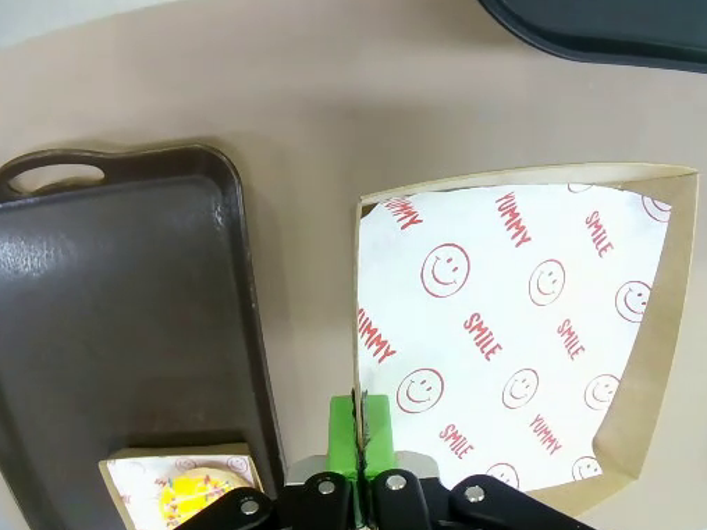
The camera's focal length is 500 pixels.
Roughly how much farther back than the point at x=459, y=306 is the point at x=699, y=267 (millimeters)? Roughly is fine.
Answer:
226 mm
Which is further into the scene, the point at x=692, y=431 or the point at x=649, y=88?
Answer:
The point at x=692, y=431
Can you estimate how far the point at x=459, y=306 is from the point at x=692, y=431 (millimeters)? Roughly is fine.
Answer:
451 mm
Report the depth value at the point at x=169, y=157. In millimeters, please. Roughly is fine.
Answer:
313 mm
What's the camera's distance to the point at x=18, y=77 (millimeters)? Roughly is fine.
Answer:
305 mm
